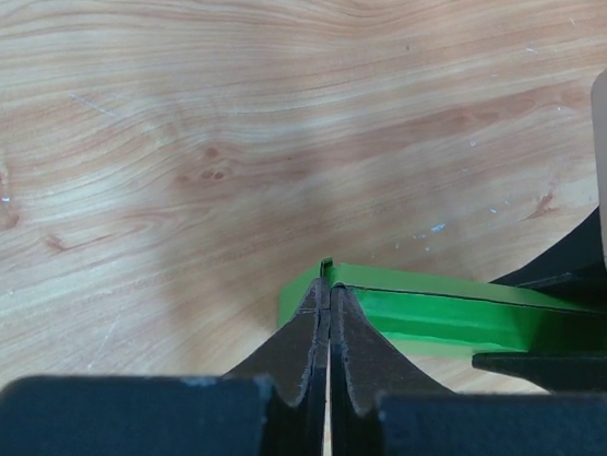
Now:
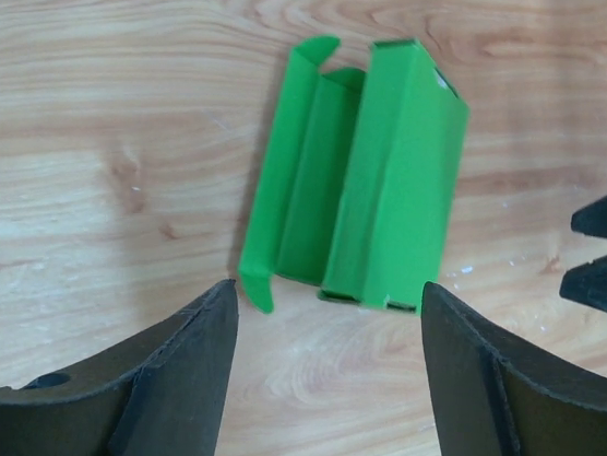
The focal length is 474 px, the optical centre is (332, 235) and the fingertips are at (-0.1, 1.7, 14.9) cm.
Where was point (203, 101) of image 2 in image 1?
[73, 83]
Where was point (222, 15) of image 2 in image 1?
out of view
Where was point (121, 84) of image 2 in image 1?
out of view
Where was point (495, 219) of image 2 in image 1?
[464, 162]
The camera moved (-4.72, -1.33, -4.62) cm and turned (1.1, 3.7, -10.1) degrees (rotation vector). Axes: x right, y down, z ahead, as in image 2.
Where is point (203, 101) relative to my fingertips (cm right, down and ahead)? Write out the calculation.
In image 1: (73, 83)
Lens distortion: small
Without the rotation = (73, 83) rotated by (-1.1, -3.7, 10.1) degrees = (65, 41)
Shift in x = 65 - 203 = -138 px
Pixels from centre = 65 - 332 = -267 px
Depth = (focal length * move right - pixels from centre * move ahead) / shift = (474 * (-4.72) - (-267) * (-4.62)) / (-138) = (-2237.28 - 1233.54) / (-138) = -3470.82 / (-138) = 25.2 cm
Right of the camera = (x - centre x) * depth / focal length = (203 - 332) * 25.2 / 474 = -6.9 cm
Down from the camera = (y - centre y) * depth / focal length = (101 - 235) * 25.2 / 474 = -7.1 cm
From the fingertips = (right, down, depth) - fingertips = (-6.9, -7.1, 25.2) - (-0.1, 1.7, 14.9) = (-6.8, -8.8, 10.3) cm
Would closing now pinch that exact spot? no
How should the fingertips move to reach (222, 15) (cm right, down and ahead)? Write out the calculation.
In image 1: out of view, so can't triangulate
Depth by eye ≈ 25.0 cm
Right of the camera = (x - centre x) * depth / focal length = (222 - 332) * 25.0 / 474 = -5.8 cm
Down from the camera = (y - centre y) * depth / focal length = (15 - 235) * 25.0 / 474 = -11.6 cm
From the fingertips = (right, down, depth) - fingertips = (-5.8, -11.6, 25.0) - (-0.1, 1.7, 14.9) = (-5.7, -13.3, 10.1) cm
Would closing now pinch that exact spot? no
